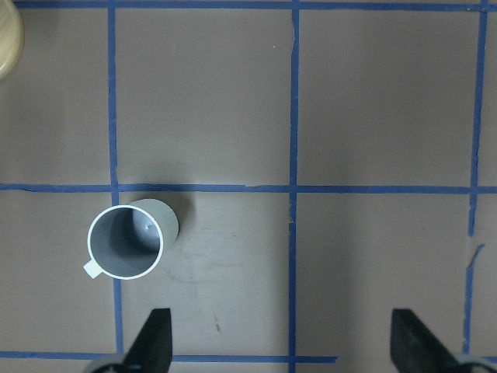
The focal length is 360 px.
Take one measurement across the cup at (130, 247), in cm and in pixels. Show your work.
Physical size ≈ 8.6 cm
Edge pixels: (129, 279), (133, 202)
Size in the image = √((133 − 129)² + (279 − 202)²) = 77 px
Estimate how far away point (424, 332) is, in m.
0.12
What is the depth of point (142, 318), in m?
0.50
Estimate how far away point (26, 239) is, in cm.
49.5
